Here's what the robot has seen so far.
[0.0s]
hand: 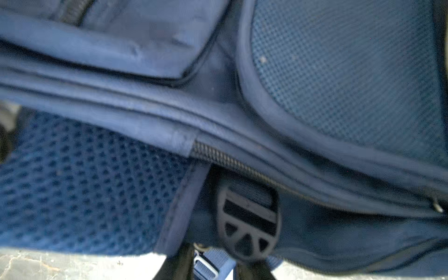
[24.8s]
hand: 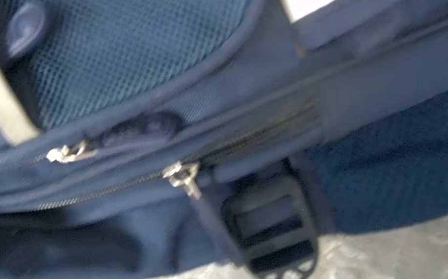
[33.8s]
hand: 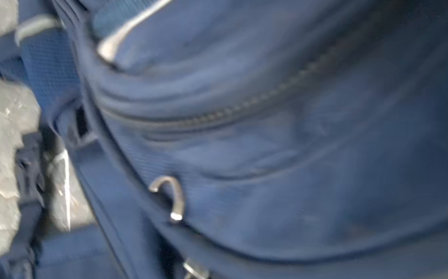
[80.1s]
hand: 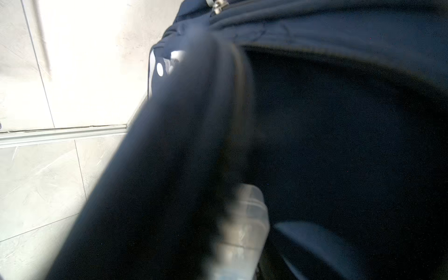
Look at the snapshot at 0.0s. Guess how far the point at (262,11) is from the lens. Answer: 61 mm
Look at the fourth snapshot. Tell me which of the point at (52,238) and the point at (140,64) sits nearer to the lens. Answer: the point at (140,64)
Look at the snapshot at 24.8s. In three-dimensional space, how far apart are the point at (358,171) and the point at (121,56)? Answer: 97 mm
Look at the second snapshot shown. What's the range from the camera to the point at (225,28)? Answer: 102 mm
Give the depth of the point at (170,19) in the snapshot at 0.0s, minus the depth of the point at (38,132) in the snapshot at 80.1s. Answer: -481 mm
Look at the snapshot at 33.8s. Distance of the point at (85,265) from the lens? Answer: 214 mm
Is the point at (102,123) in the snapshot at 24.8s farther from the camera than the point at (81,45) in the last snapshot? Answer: nope
